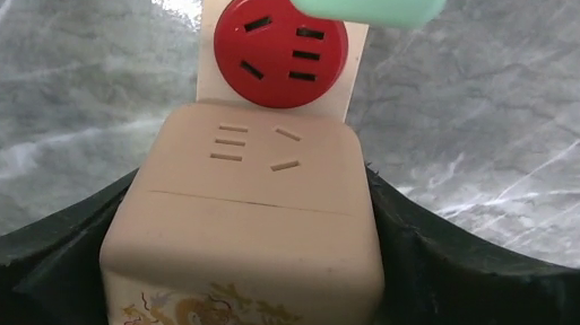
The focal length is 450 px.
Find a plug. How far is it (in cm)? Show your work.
Location: (242, 258)
Edges: (102, 246), (379, 246)
Size in the image = 379 - 102 = 277 px
Physical size ≈ 5.0 cm
Distance = focal length × physical size / size in the image = 450 × 5.0 / 277 = 8.1 cm
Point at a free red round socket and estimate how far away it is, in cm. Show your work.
Location: (279, 56)
Edges: (222, 13), (331, 86)
Size in the image = √((331 - 222)² + (86 - 13)²) = 131 px
Physical size ≈ 3.6 cm
Distance = focal length × physical size / size in the image = 450 × 3.6 / 131 = 12.4 cm
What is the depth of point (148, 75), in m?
0.165
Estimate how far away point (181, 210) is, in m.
0.089
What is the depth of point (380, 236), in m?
0.094
